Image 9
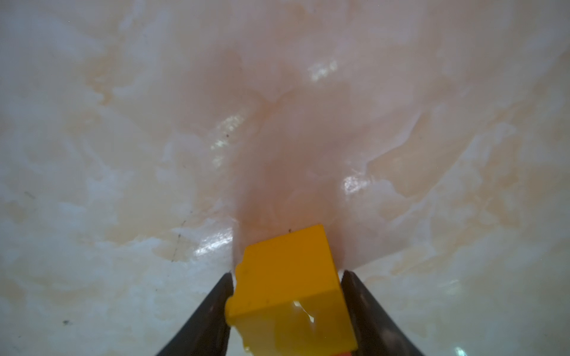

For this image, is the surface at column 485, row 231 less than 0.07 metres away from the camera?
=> No
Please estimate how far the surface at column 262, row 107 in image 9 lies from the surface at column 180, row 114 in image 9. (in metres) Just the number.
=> 0.031
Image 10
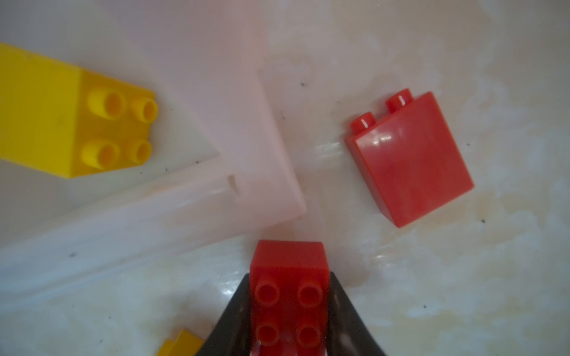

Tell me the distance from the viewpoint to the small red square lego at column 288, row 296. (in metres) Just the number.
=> 0.077
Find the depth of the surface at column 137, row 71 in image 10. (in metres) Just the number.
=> 0.087
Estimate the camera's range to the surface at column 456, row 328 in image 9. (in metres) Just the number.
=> 0.118
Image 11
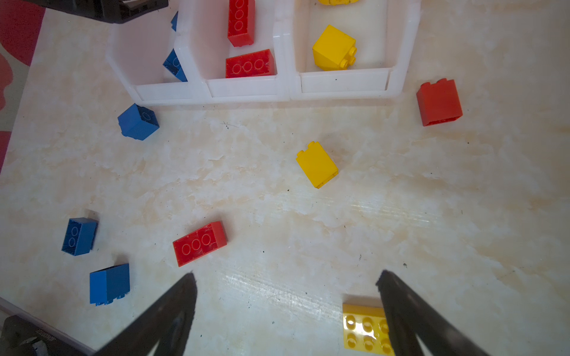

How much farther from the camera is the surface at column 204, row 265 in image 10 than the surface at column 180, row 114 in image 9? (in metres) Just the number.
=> 0.027
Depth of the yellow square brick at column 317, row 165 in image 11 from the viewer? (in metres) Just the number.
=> 0.220
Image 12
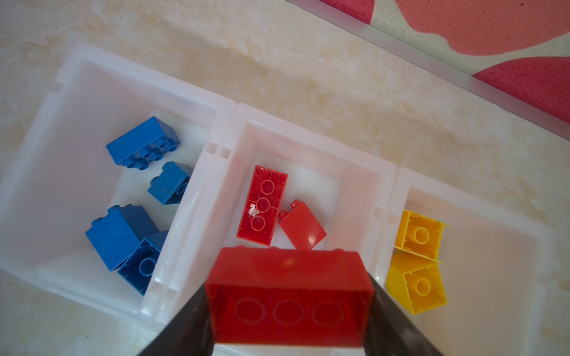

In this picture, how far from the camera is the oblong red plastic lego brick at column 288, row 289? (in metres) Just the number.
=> 0.075
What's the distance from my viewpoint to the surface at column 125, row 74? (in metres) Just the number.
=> 0.140
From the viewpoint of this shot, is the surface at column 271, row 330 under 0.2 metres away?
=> Yes
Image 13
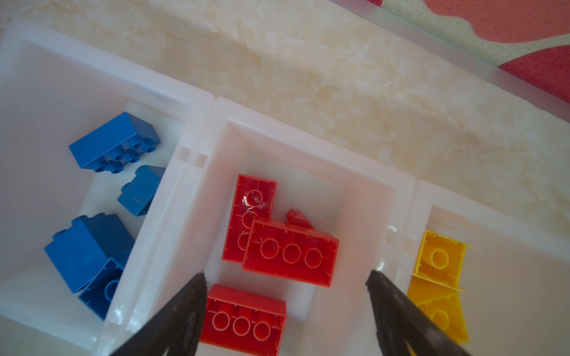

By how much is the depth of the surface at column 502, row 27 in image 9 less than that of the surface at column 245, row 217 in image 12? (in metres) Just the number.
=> 0.119
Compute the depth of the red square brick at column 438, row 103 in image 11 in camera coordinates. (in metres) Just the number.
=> 0.211
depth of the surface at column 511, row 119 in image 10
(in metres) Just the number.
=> 0.085
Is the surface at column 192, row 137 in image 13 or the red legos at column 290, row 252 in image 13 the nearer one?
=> surface at column 192, row 137 in image 13
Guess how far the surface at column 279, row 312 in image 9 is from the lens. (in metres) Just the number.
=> 0.070
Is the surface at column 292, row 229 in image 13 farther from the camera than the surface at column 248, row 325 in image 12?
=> Yes
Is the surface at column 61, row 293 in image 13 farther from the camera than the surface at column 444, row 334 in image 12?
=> No
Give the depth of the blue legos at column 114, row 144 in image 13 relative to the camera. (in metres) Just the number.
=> 0.153
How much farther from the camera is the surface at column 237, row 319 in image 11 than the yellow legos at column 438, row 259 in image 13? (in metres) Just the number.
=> 0.109
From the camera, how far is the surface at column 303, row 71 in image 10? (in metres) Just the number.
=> 0.086
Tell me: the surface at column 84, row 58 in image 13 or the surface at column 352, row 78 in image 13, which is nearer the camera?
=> surface at column 84, row 58 in image 13
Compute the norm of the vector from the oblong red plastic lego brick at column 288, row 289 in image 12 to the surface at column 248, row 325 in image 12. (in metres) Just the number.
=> 0.026
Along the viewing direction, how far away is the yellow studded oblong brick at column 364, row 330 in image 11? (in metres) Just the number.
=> 0.200
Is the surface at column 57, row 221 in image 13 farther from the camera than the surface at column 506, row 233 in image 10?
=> Yes
